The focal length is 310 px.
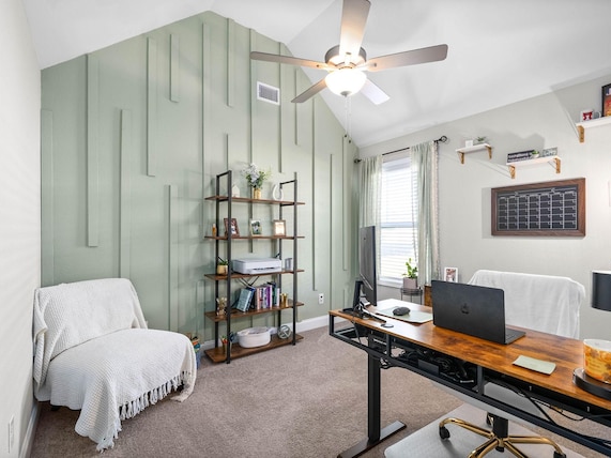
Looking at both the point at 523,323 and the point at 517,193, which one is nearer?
the point at 523,323

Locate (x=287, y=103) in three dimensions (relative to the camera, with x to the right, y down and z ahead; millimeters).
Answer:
(-234, -1670, 4158)

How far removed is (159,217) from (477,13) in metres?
3.49

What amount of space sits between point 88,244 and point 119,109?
1301mm

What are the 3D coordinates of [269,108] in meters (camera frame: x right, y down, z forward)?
(-0.46, -1.54, 4.01)

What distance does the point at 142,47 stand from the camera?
319cm

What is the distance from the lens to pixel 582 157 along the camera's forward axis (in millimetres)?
2663

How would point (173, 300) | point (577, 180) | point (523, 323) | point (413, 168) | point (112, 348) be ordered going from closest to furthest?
point (523, 323) → point (112, 348) → point (577, 180) → point (173, 300) → point (413, 168)

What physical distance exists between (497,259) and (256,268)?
2.60m

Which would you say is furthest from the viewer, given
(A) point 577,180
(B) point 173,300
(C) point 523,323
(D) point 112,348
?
(B) point 173,300

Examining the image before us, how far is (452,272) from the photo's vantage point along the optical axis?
3.56 m

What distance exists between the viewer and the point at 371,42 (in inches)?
130

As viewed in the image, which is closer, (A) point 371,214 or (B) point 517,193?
(B) point 517,193

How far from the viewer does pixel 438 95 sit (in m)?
3.53

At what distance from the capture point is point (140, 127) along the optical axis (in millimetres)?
3166

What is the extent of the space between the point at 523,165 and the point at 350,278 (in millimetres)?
2731

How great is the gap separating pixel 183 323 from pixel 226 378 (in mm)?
833

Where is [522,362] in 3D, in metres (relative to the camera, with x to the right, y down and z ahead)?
(0.86, 0.53, 1.21)

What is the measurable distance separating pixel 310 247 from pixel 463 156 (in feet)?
7.28

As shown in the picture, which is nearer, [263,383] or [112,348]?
[112,348]

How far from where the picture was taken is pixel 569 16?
235cm

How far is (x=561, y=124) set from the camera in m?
2.78

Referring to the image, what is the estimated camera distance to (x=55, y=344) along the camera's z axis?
2284mm
